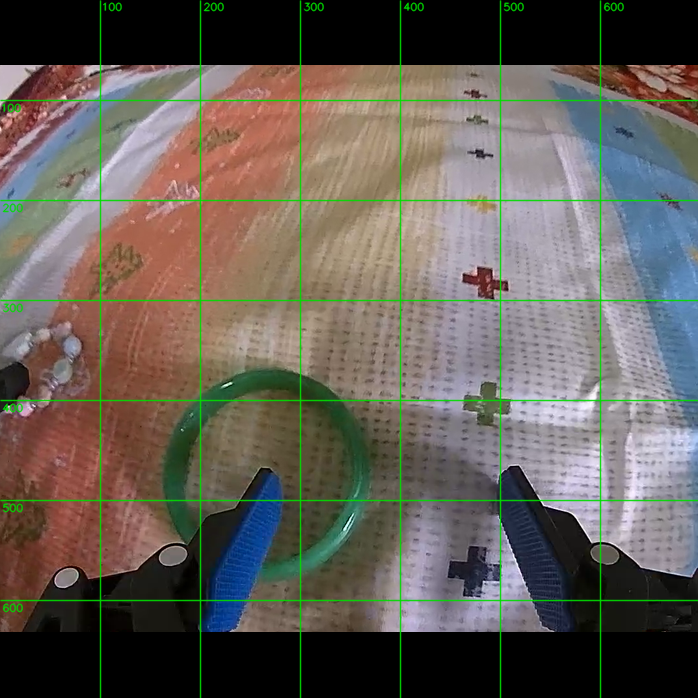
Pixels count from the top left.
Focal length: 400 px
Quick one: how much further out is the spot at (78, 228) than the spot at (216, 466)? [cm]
9.3
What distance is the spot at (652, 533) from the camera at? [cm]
9.7
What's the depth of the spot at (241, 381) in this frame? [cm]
14.4
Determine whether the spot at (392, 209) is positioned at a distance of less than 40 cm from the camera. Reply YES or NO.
YES
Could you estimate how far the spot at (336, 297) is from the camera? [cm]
16.3
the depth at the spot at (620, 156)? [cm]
23.1
